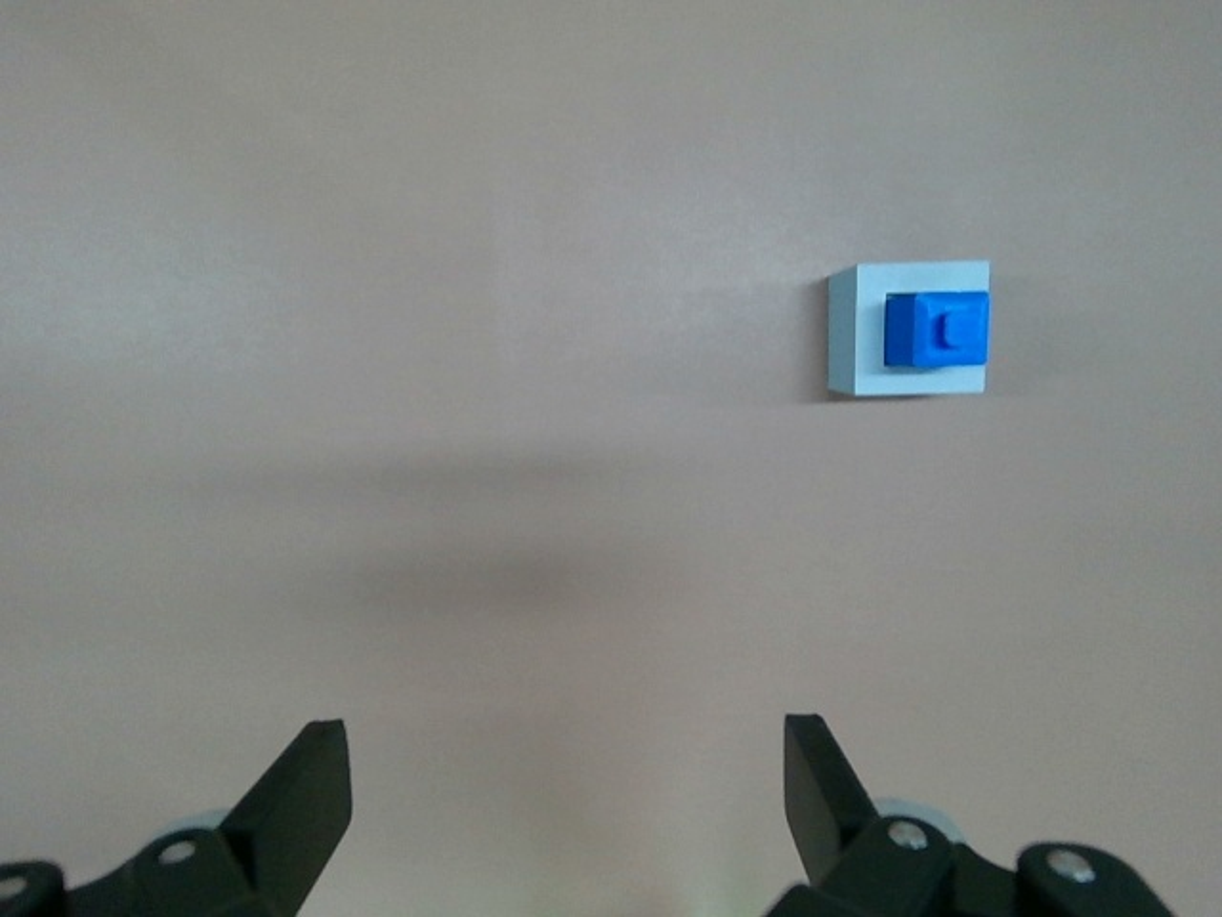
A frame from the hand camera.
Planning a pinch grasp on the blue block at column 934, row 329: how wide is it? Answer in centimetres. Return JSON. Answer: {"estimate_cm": 5}
